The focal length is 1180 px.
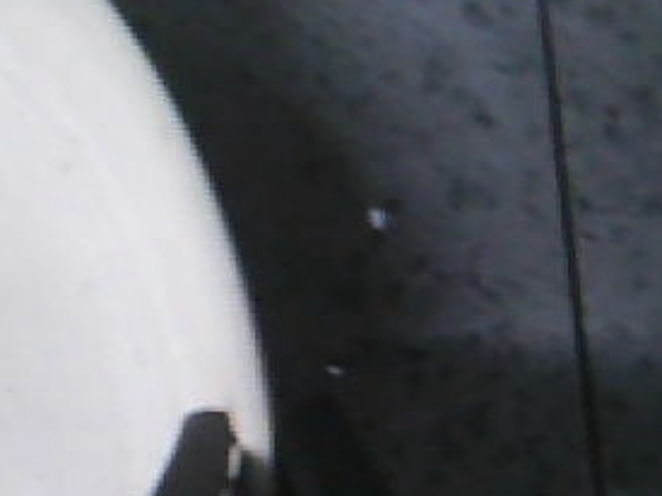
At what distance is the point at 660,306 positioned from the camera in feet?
0.466

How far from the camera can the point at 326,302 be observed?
15.5 centimetres

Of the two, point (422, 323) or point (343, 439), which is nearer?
point (343, 439)

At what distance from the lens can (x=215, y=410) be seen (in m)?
0.116

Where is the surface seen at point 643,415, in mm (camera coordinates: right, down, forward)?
(36, 19, 141)

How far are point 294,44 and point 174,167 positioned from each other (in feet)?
0.112

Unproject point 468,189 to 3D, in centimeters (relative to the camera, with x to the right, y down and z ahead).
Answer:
(1.7, -0.8, 15.2)

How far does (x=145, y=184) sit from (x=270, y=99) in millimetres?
28

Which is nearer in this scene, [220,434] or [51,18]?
[220,434]

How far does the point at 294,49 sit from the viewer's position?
16.2 cm

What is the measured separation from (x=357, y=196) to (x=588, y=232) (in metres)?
0.030

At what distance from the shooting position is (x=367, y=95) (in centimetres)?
15.8

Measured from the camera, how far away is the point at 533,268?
148 mm

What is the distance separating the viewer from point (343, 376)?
15.3 centimetres

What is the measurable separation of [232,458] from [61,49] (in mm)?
67

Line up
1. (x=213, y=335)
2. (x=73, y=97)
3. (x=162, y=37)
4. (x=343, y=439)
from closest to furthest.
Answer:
(x=343, y=439)
(x=213, y=335)
(x=73, y=97)
(x=162, y=37)

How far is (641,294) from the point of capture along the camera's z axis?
0.469ft

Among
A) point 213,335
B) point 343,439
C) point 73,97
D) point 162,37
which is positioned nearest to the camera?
point 343,439

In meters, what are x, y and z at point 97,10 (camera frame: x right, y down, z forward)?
(-0.028, -0.029, 0.140)

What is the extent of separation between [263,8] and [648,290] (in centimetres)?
6.4

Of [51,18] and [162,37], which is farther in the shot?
[162,37]

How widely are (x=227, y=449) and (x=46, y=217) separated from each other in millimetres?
59

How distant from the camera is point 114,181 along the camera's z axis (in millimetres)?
146
